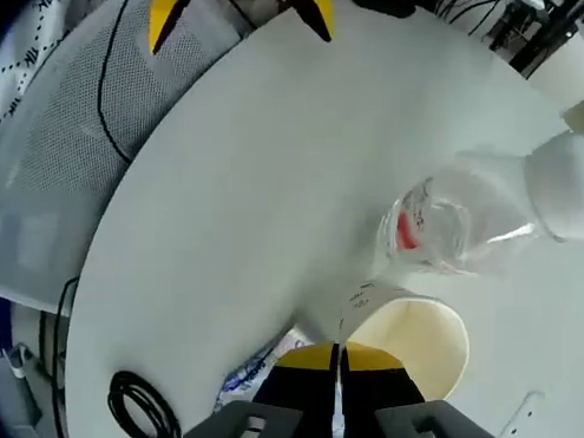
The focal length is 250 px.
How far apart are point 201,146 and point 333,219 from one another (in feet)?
0.496

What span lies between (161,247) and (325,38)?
0.783ft

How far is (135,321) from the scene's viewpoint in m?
0.209

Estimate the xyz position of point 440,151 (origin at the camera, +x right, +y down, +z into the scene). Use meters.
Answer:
(0.149, -0.072, 0.216)

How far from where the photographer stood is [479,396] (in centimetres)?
16.0

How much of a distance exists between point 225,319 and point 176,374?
0.091 metres

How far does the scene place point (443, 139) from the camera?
0.717ft

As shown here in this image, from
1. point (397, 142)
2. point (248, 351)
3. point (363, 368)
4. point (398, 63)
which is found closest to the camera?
point (363, 368)

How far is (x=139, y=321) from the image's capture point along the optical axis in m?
0.208

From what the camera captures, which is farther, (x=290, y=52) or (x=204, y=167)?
(x=290, y=52)

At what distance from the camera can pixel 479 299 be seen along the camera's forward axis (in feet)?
0.604

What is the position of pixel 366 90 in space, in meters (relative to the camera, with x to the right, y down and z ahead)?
(0.074, -0.141, 0.236)

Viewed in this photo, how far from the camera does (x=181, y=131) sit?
24.3 centimetres

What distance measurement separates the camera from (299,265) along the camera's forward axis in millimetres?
206

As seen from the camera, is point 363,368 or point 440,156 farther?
point 440,156

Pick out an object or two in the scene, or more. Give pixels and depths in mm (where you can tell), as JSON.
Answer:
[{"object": "cable", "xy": [142, 407]}, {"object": "bottle", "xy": [466, 213], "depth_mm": 76}, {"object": "desk", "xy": [242, 171], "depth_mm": 227}, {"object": "cup", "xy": [401, 331]}]

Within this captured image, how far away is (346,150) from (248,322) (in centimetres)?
17.8

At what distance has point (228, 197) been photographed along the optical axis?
0.223m
